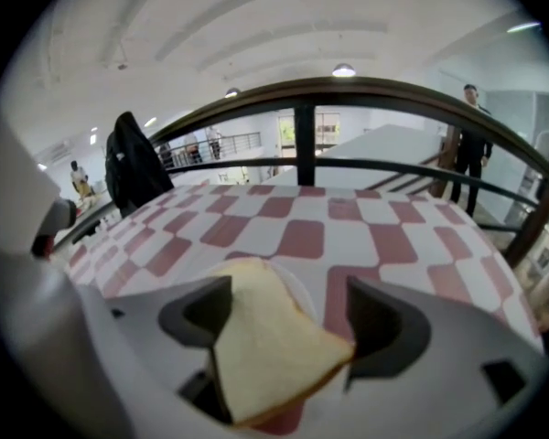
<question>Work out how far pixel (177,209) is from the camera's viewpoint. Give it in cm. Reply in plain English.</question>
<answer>33.6 cm from the camera.</answer>
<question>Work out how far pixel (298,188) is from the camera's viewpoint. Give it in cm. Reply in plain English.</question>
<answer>34.3 cm from the camera.</answer>
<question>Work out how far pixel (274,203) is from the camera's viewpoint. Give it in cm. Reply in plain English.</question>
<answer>29.7 cm from the camera.</answer>
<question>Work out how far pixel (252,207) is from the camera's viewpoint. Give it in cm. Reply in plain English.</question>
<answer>29.5 cm from the camera.</answer>
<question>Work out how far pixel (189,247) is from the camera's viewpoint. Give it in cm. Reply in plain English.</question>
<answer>21.2 cm from the camera.</answer>
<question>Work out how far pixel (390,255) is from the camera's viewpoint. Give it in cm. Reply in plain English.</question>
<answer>14.7 cm from the camera.</answer>
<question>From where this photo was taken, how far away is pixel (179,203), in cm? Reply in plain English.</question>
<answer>Roughly 37.0 cm.</answer>
